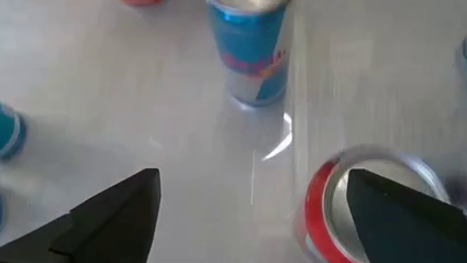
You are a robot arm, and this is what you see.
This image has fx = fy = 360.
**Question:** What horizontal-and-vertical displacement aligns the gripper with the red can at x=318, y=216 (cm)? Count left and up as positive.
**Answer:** [-3.2, -4.2]

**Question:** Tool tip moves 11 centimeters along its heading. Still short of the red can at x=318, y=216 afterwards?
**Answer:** Nope.

